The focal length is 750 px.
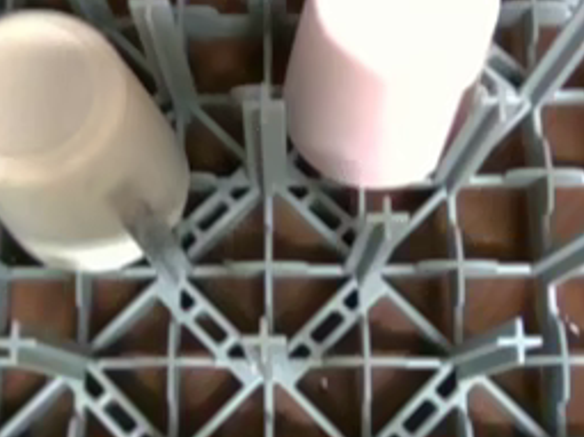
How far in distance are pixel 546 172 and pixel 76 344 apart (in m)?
0.199

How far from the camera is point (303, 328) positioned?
302 millimetres

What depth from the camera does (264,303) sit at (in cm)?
30.4

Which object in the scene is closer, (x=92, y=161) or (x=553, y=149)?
(x=92, y=161)

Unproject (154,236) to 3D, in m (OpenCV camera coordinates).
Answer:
(-0.049, 0.007, 0.261)

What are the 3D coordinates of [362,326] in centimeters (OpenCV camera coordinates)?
(2.8, 4.3, 29.5)

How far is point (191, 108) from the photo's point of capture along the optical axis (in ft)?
1.049

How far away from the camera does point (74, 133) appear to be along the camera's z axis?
21.8 cm

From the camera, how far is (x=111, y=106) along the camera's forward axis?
22.1cm

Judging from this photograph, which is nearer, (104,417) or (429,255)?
(104,417)

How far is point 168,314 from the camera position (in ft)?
0.992

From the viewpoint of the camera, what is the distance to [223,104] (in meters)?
0.325

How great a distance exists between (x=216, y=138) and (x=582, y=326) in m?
0.172

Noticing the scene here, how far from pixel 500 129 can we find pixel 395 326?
8.9 centimetres

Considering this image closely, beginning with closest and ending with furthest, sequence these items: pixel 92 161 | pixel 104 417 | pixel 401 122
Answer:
1. pixel 92 161
2. pixel 401 122
3. pixel 104 417

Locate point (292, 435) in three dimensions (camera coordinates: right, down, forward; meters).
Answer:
(0.000, 0.087, 0.292)

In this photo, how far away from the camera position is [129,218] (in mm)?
255

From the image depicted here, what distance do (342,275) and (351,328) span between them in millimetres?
22

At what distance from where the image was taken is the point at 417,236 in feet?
1.023

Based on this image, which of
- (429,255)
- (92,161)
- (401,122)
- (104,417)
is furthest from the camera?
(429,255)

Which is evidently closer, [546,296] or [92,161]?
[92,161]

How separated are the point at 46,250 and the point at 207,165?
8.1 cm

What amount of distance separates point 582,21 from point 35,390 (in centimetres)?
24.7
